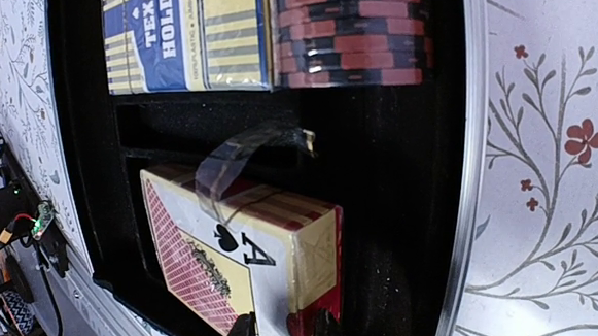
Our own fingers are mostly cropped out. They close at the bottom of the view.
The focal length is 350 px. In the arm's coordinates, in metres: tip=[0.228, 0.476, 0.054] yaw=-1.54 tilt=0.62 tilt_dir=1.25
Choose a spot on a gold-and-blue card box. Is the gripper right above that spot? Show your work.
Gold-and-blue card box: pixel (191, 1)
Where the gripper would land: (289, 322)
Error right in the picture ≈ -0.042 m
Error up in the picture ≈ 0.095 m
Picture right, in the arm's axes = (cos(yaw), sin(yaw)) = (cos(-1.54), sin(-1.54)) = (0.031, -1.000)
Picture up, in the arm's axes = (-sin(yaw), cos(yaw)) = (1.000, 0.031)
Move = error right × picture right + error up × picture up = -0.042 × (0.031, -1.000) + 0.095 × (1.000, 0.031) = (0.094, 0.045) m
Target = tip + move = (0.228, 0.476) + (0.094, 0.045) = (0.322, 0.521) m
Distance to move = √(0.094² + 0.045²) = 0.104 m
Lined up (within 0.02 m)? 0.104 ≥ 0.02, so no
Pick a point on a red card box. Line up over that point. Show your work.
Red card box: pixel (247, 273)
Where the gripper would land: (289, 322)
Error right in the picture ≈ -0.016 m
Error up in the picture ≈ 0.011 m
Picture right, in the arm's axes = (cos(yaw), sin(yaw)) = (cos(-1.54), sin(-1.54)) = (0.031, -1.000)
Picture up, in the arm's axes = (-sin(yaw), cos(yaw)) = (1.000, 0.031)
Move = error right × picture right + error up × picture up = -0.016 × (0.031, -1.000) + 0.011 × (1.000, 0.031) = (0.011, 0.016) m
Target = tip + move = (0.228, 0.476) + (0.011, 0.016) = (0.239, 0.492) m
Distance to move = √(0.011² + 0.016²) = 0.019 m
Lined up before the move (within 0.02 m)? 0.019 < 0.02, so yes
